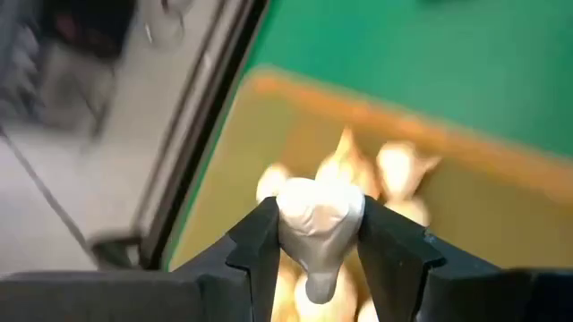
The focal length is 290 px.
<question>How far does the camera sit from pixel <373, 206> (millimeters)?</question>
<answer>About 95 millimeters.</answer>
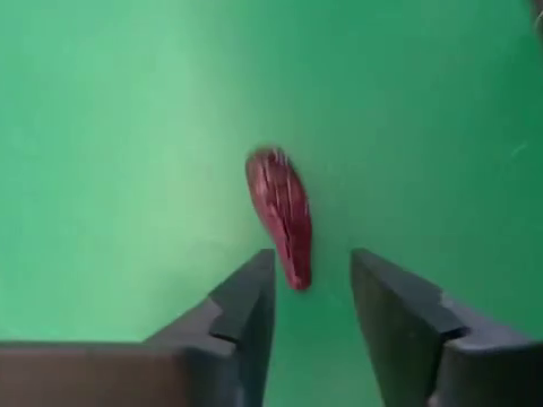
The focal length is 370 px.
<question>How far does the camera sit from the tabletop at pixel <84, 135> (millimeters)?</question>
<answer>About 177 millimeters.</answer>
